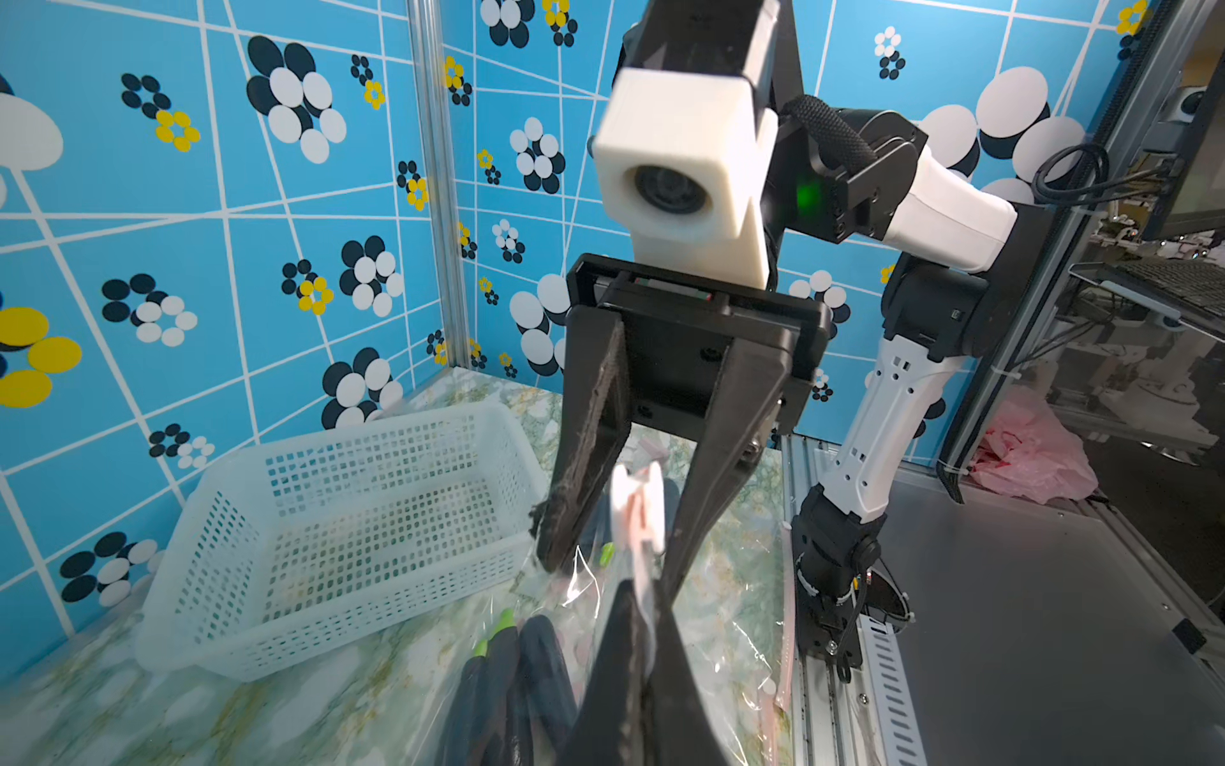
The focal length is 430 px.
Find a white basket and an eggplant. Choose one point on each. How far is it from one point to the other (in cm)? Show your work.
White basket: at (342, 530), depth ≈ 57.2 cm
Eggplant: at (546, 676), depth ≈ 42.6 cm
Offset across the image ≈ 31.4 cm
Depth offset = 57.2 - 42.6 = 14.6 cm
Distance = √(offset across the image² + depth offset²) = √(31.4² + 14.6²) = 34.6 cm
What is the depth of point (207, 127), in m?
0.487
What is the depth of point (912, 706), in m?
0.465
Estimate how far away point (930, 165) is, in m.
0.271
